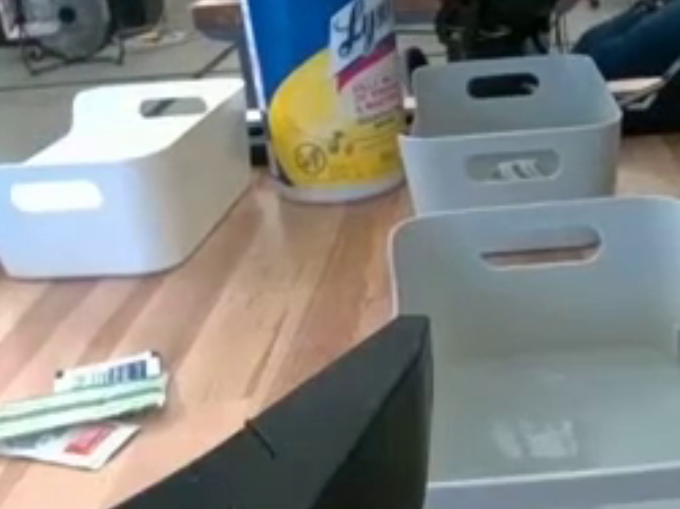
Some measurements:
nearer item, the spot at pixel (47, 374) vs the spot at pixel (93, 258) = The spot at pixel (47, 374)
nearer item, the spot at pixel (204, 131) vs the spot at pixel (486, 196) = The spot at pixel (486, 196)
nearer item, the spot at pixel (196, 142) vs the spot at pixel (258, 442) = The spot at pixel (258, 442)
depth at the spot at pixel (554, 315) = 43.2 centimetres
the spot at pixel (204, 131) to the spot at pixel (554, 315) straight line = 35.0 centimetres
